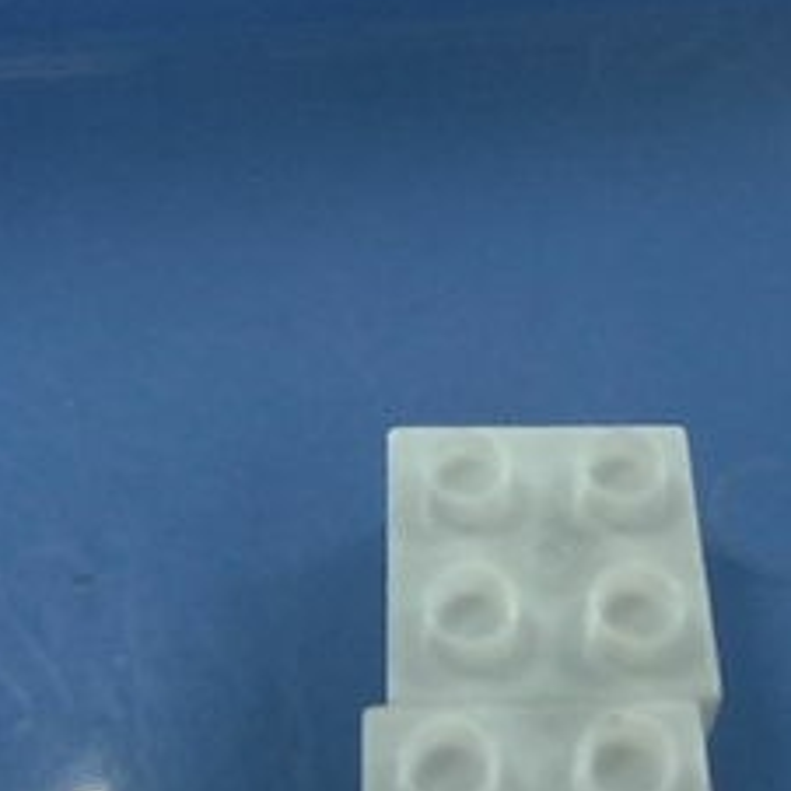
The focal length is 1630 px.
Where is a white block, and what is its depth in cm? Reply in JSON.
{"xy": [544, 561], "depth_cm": 16.3}
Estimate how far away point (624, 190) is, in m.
0.22
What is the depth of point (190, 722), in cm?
17.2
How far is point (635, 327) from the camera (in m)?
0.21
